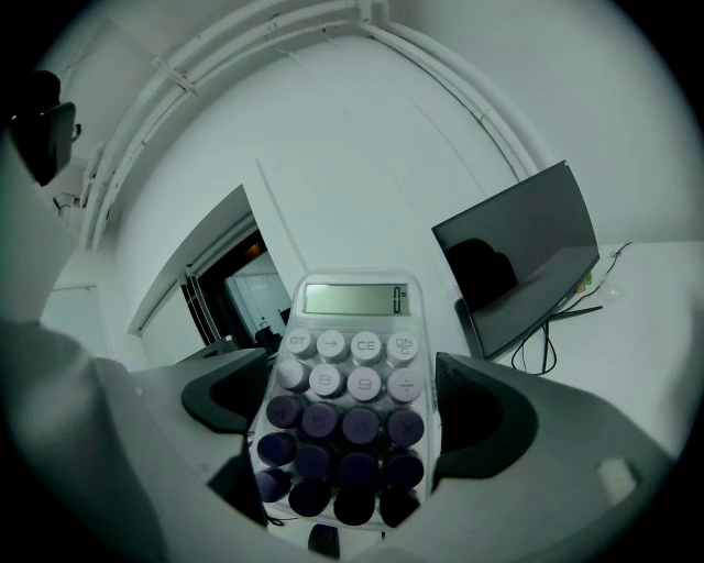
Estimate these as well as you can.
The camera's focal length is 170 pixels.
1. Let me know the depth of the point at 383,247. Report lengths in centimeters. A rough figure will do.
approx. 56 centimeters
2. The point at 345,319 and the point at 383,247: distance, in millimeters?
approx. 495 millimeters
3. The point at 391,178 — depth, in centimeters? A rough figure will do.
approx. 55 centimeters
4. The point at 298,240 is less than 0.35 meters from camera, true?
nope
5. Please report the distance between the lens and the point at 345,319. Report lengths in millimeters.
approx. 99 millimeters
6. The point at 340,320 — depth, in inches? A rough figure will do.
approx. 4 inches
